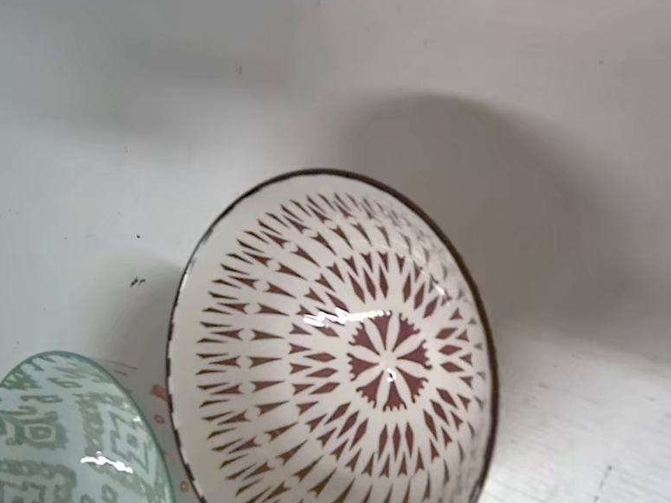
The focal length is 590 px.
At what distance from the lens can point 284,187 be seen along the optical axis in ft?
0.587

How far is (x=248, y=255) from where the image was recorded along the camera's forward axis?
19.9 centimetres

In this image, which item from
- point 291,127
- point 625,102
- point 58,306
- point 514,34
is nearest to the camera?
point 625,102

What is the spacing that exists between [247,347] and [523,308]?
0.097 m

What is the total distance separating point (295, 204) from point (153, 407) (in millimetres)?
87

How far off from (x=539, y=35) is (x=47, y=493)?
27.0 cm

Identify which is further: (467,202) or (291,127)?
(291,127)

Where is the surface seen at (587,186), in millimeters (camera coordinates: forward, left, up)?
(182, -83, 20)

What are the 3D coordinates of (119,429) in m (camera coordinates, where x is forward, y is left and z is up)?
(0.277, 0.094, -0.075)

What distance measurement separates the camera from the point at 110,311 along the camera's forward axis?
306 millimetres

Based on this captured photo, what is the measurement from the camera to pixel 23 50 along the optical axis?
13.74 inches

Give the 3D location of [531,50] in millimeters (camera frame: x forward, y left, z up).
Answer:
(195, -67, 63)

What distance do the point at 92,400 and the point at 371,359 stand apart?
131 millimetres

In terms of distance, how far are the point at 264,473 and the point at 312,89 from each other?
0.455ft

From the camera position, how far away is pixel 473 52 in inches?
8.13

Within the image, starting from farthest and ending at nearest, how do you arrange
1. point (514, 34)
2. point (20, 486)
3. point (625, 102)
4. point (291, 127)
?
1. point (20, 486)
2. point (291, 127)
3. point (514, 34)
4. point (625, 102)

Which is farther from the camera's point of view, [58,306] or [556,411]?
[58,306]

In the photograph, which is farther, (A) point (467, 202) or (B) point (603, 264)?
(A) point (467, 202)

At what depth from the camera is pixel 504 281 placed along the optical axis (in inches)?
7.74

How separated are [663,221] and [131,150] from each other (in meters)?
0.238

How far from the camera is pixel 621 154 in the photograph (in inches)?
6.96

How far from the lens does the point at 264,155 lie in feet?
0.843

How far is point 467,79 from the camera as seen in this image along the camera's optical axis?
0.207 metres
